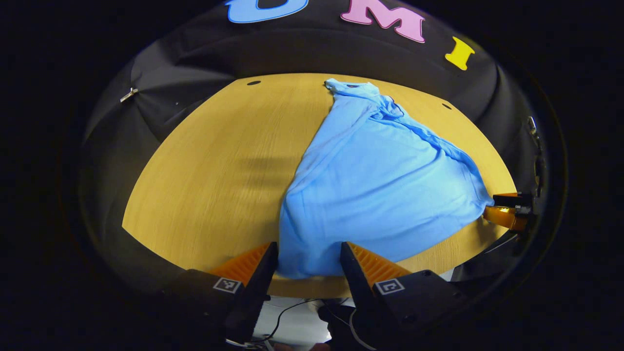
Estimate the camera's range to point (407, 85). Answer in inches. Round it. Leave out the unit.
19

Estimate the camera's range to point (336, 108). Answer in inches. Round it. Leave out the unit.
11

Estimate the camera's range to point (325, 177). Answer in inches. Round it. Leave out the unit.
7

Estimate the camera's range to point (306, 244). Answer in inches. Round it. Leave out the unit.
5

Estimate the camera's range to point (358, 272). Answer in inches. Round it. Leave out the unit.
3

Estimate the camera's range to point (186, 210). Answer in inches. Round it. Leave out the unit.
6

